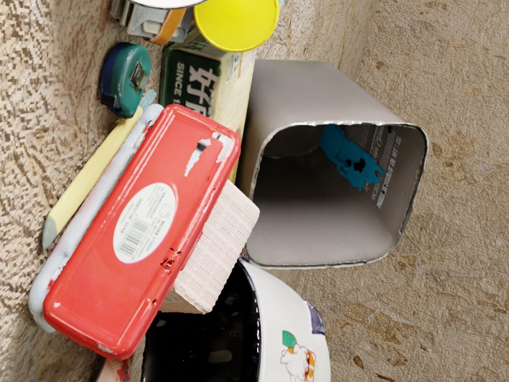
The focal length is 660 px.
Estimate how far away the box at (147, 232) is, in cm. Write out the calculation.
Edges: (200, 114), (69, 339)
Real size across the line of sight: about 21.0 cm
Size in the image = sqrt((200 - 69)^2 + (339 - 114)^2) = 260 px
Depth = focal length * real size / size in the image = 660 * 21.0 / 260 = 53.3 cm
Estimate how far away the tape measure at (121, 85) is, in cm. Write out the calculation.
Edges: (140, 45), (116, 115)
Real size across the line of sight: about 5.9 cm
Size in the image = sqrt((140 - 116)^2 + (115 - 45)^2) = 74 px
Depth = focal length * real size / size in the image = 660 * 5.9 / 74 = 52.6 cm
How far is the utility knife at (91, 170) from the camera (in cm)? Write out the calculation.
Edges: (152, 89), (40, 246)
Real size across the line of sight: about 15.7 cm
Size in the image = sqrt((152 - 40)^2 + (246 - 89)^2) = 193 px
Depth = focal length * real size / size in the image = 660 * 15.7 / 193 = 53.7 cm
